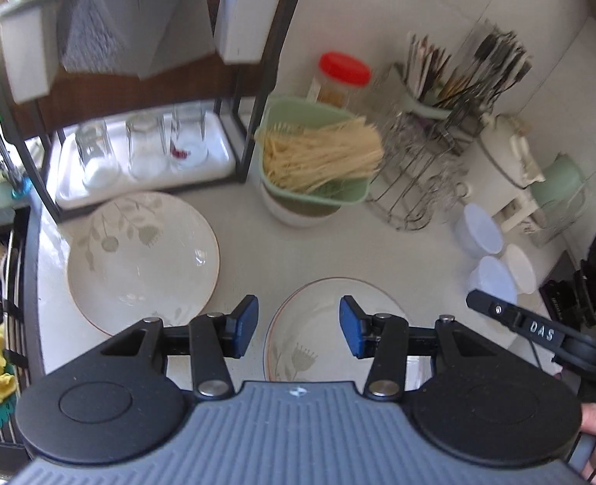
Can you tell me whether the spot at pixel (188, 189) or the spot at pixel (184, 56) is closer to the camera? the spot at pixel (184, 56)
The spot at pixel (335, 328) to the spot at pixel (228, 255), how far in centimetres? roughly 15.8 centimetres
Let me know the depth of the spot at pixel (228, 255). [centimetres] roughly 35.2 centimetres
